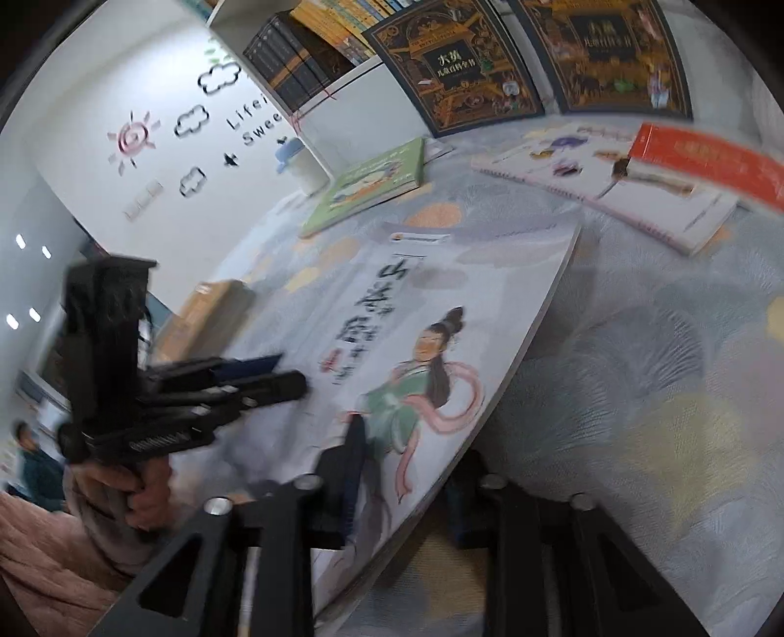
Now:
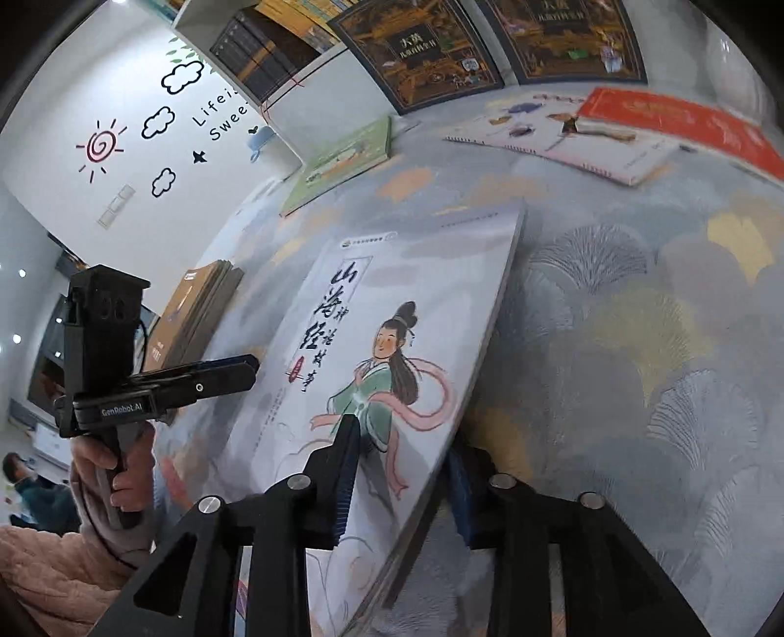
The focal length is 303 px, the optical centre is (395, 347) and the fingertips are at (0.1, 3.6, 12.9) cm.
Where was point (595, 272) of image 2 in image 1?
[647, 373]
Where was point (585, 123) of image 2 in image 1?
[637, 168]
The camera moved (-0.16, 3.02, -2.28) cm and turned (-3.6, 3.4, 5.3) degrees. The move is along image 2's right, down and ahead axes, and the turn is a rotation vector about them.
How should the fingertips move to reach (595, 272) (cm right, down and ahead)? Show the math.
Match in image 1: (647, 373)
Lens distortion: too large to triangulate
Estimated depth ≈ 11.4 cm
Right of the camera ≈ 9.2 cm
Down from the camera ≈ -3.4 cm
From the fingertips = (right, down, depth) − fingertips = (9.2, -3.4, 11.4) − (0.1, 3.6, 12.9) = (9.1, -7.0, -1.5) cm
Between the fingers? no
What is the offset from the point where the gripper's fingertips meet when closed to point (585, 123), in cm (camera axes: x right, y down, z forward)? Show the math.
Match in image 1: (637, 168)
Lens distortion: too large to triangulate
Estimated depth ≈ 15.6 cm
Right of the camera ≈ 15.4 cm
Down from the camera ≈ -18.1 cm
From the fingertips = (right, down, depth) − fingertips = (15.4, -18.1, 15.6) − (0.1, 3.6, 12.9) = (15.3, -21.7, 2.7) cm
Between the fingers? no
